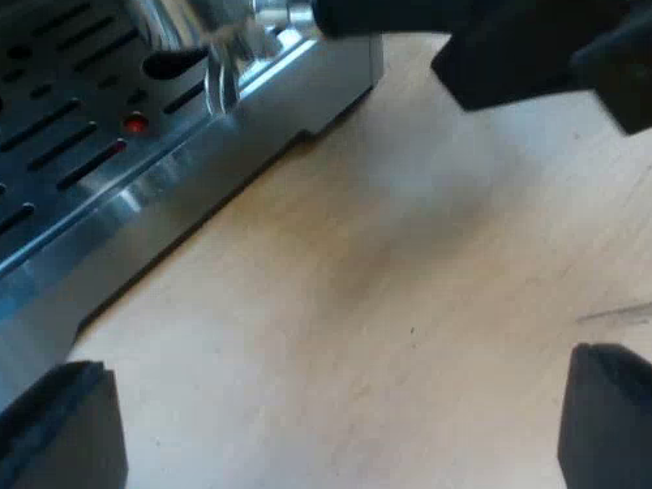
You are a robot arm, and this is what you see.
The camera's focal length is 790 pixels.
**Question:** What's the z-distance of point (x=617, y=256) from the camera?
a: 16 inches
b: 10 inches
c: 6 inches
**Answer:** a

**Question:** What's the depth of point (x=386, y=477) in this frame?
a: 6 inches
b: 12 inches
**Answer:** b

**Question:** Tell me the distance between the camera and point (x=174, y=464).
a: 6 inches
b: 24 inches
c: 12 inches
d: 47 inches
**Answer:** c

**Question:** As seen in the photo, which lies farther from the camera: point (x=261, y=141) or point (x=28, y=445)?
a: point (x=28, y=445)
b: point (x=261, y=141)
**Answer:** b

**Question:** Range to point (x=24, y=351)?
a: 11 inches
b: 32 inches
c: 19 inches
d: 7 inches
**Answer:** a

**Question:** I want to know how far point (x=558, y=98) is from the camera.
a: 9 inches
b: 40 inches
c: 19 inches
d: 83 inches
**Answer:** c

